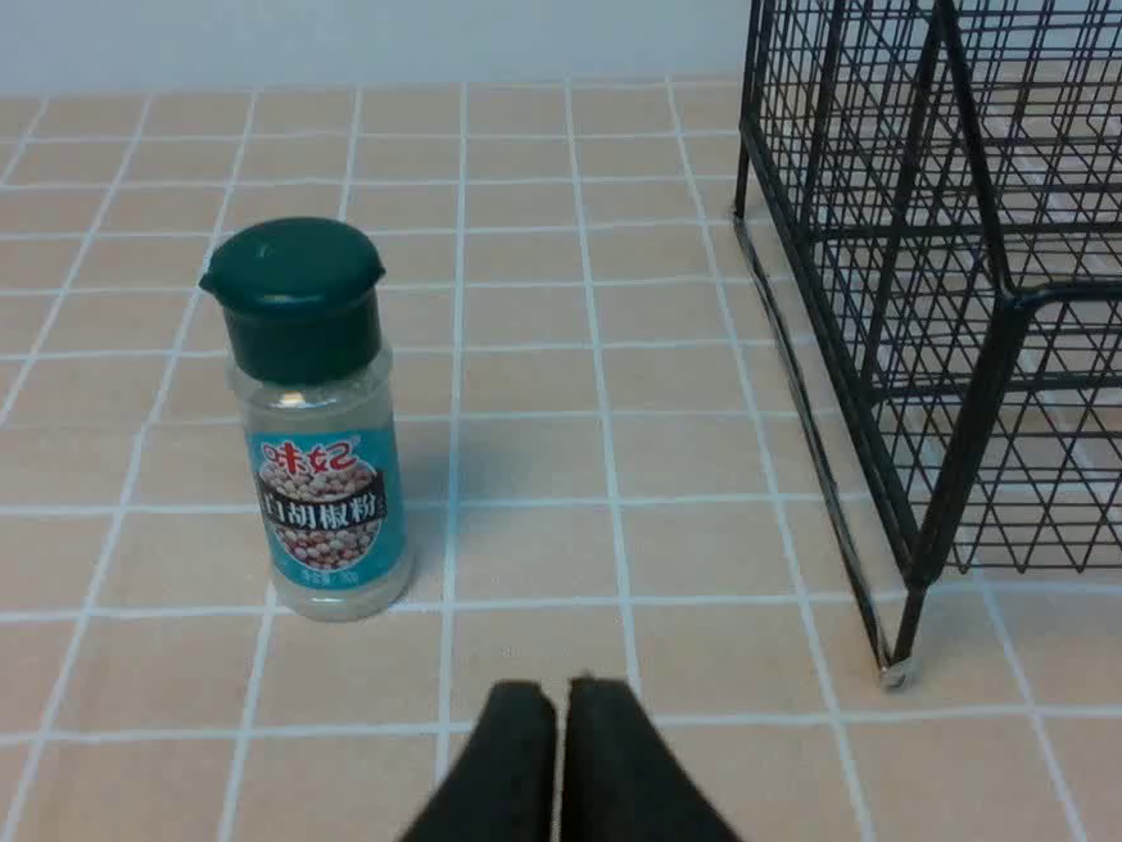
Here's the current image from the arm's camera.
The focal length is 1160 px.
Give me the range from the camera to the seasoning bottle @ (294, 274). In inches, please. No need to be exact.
Around 10 in.
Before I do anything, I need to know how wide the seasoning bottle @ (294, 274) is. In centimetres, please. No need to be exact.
It's about 3 cm across.
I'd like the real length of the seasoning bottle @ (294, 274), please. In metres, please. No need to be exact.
Best guess, 0.10 m.
